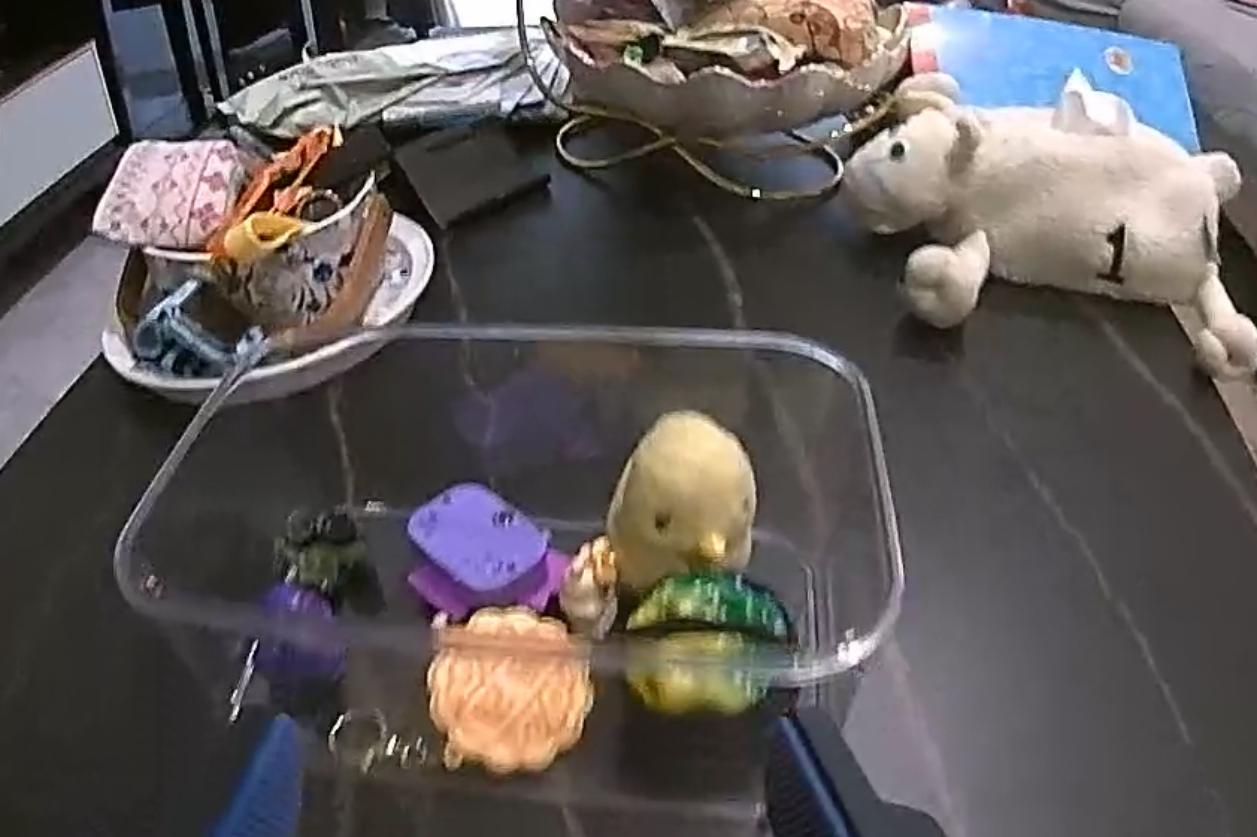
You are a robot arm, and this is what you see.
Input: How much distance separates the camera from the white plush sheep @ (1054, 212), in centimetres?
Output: From the viewpoint of this photo, the white plush sheep @ (1054, 212) is 47.8 centimetres away.
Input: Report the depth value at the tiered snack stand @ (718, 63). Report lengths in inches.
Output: Looking through the camera, the tiered snack stand @ (718, 63) is about 22.2 inches away.
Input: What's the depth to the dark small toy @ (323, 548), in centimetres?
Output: Along the camera's viewing axis, the dark small toy @ (323, 548) is 36.8 centimetres out.
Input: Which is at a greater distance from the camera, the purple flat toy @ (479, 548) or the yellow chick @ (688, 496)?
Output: Depth comparison of the purple flat toy @ (479, 548) and the yellow chick @ (688, 496): the farther is the purple flat toy.
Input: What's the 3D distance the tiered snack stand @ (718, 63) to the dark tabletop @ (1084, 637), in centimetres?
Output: The straight-line distance between the tiered snack stand @ (718, 63) and the dark tabletop @ (1084, 637) is 43.1 centimetres.
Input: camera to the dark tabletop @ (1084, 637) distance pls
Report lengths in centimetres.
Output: The estimated depth of the dark tabletop @ (1084, 637) from the camera is 32.0 centimetres.
